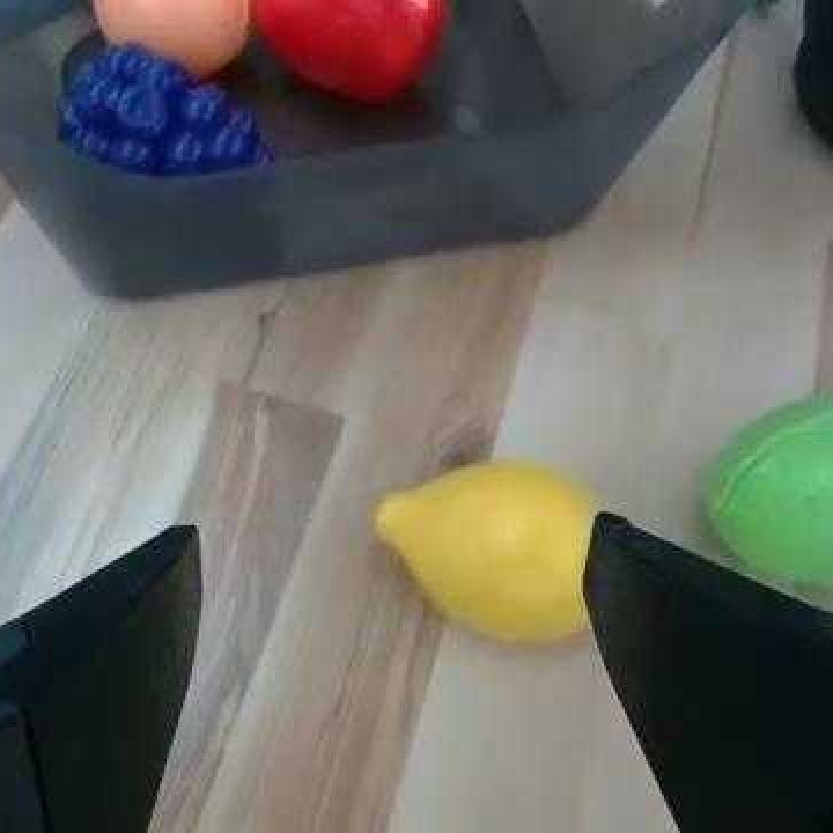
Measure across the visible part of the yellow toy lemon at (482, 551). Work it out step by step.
True size ≈ 3.9 cm
Edges: (475, 627), (492, 464)
Apparent size = √((492 - 475)² + (627 - 464)²) = 164 px
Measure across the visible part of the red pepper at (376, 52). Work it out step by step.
True size ≈ 5.2 cm
Edges: (274, 52), (436, 52)
Apparent size = 436 - 274 = 162 px
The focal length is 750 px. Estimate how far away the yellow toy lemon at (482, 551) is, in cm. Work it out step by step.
Distance from the camera = focal length · true size / apparent size = 750 · 3.9 / 164 = 17.8 cm
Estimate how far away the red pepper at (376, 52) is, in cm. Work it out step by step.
Distance from the camera = focal length · true size / apparent size = 750 · 5.2 / 162 = 24.1 cm
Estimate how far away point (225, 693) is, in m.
0.192
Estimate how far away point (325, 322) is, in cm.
23.4
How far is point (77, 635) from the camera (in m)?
0.071
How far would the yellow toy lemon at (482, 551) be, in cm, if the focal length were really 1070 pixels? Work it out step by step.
Distance from the camera = focal length · true size / apparent size = 1070 · 3.9 / 164 = 25.4 cm
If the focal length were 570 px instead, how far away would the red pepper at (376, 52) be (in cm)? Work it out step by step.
Distance from the camera = focal length · true size / apparent size = 570 · 5.2 / 162 = 18.3 cm
